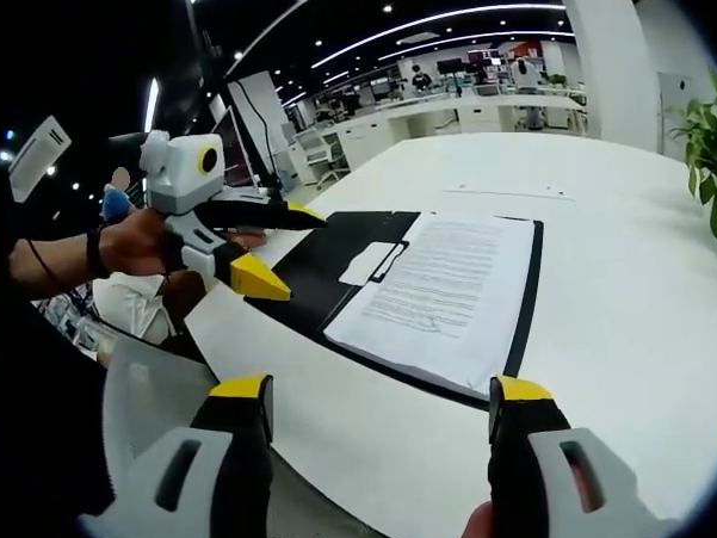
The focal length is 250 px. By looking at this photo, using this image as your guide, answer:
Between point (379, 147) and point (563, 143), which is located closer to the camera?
point (563, 143)

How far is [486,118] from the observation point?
1.750 m

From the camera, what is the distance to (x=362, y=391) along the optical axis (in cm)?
24.5

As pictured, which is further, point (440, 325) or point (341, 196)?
point (341, 196)

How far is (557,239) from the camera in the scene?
0.971ft

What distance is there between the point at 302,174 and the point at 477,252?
364.2cm

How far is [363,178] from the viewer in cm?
80.0

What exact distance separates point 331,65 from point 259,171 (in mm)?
5692

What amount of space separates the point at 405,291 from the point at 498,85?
13.838ft

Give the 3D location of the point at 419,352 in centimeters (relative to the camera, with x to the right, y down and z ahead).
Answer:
(6.2, 8.6, 24.5)

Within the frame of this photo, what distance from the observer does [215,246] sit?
174 millimetres

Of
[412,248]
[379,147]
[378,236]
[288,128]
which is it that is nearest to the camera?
[412,248]

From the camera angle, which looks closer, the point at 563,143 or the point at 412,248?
the point at 412,248

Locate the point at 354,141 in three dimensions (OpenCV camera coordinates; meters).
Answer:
(-0.059, -1.480, 2.666)

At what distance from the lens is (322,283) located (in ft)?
1.384

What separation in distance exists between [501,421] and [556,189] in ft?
1.711

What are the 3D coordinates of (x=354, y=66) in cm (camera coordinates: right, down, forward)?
(-17.6, -466.5, 442.6)

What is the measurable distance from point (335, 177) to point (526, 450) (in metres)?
3.598

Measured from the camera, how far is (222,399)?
108 millimetres

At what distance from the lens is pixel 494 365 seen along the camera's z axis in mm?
201

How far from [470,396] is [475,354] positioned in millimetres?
42

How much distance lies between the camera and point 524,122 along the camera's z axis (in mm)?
3136

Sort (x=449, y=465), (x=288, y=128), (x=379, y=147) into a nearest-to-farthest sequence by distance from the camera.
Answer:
(x=449, y=465)
(x=379, y=147)
(x=288, y=128)
